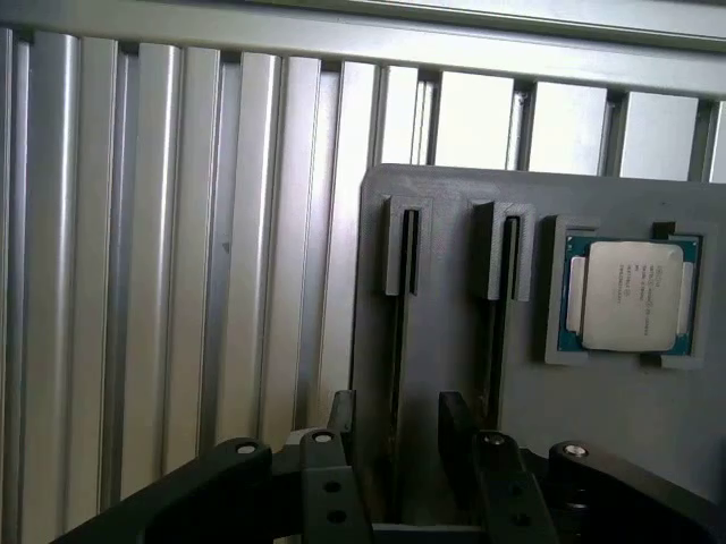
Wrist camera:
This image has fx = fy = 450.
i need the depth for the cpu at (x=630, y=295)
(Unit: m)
Maybe 0.170 metres.
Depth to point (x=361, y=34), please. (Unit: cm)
Its depth is about 18.1 centimetres.
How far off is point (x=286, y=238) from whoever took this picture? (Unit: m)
I'd say 0.186 metres.
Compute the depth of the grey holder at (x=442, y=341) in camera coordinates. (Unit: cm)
Estimated at 18.3 centimetres.
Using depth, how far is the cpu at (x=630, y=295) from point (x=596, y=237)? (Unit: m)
approx 0.026 metres
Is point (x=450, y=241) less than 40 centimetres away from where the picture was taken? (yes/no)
yes
